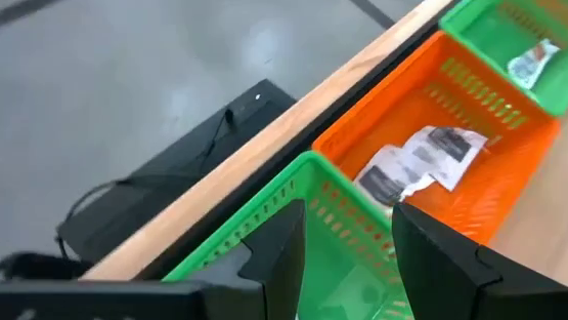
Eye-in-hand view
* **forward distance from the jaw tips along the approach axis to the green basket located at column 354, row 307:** 7 cm
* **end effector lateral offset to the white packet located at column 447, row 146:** 9 cm to the right
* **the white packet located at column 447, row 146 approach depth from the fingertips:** 16 cm
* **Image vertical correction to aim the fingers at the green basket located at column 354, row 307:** down
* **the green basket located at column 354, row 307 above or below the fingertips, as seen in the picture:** below
